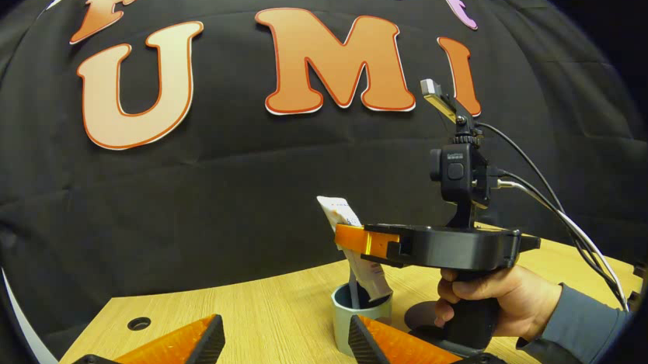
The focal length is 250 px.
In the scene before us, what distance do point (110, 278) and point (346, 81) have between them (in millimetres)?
800

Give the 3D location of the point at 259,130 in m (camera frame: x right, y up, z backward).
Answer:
(-0.129, 0.125, -0.494)

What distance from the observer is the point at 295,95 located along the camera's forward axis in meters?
0.501

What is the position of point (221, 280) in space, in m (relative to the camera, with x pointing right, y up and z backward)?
(-0.244, -0.271, -0.521)

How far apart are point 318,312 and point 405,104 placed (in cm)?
59.2

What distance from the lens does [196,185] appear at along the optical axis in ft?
1.531

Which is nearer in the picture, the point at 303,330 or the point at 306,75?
the point at 303,330

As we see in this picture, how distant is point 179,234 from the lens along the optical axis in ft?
1.537

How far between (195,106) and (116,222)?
1.135ft

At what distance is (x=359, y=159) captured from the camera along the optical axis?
1.932ft

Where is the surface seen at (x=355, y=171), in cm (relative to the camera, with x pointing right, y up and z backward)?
(7.6, 3.0, -59.0)

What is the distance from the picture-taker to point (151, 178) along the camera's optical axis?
0.429 meters

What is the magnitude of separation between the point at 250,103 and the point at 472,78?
0.776m

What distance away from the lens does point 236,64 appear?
17.64 inches

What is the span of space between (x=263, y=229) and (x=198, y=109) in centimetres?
33.0

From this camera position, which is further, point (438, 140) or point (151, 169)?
point (438, 140)

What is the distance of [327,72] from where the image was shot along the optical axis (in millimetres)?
515

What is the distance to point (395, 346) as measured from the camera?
3.65 inches

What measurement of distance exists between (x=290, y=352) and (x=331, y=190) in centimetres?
39.7

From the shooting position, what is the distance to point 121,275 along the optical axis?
0.419 meters
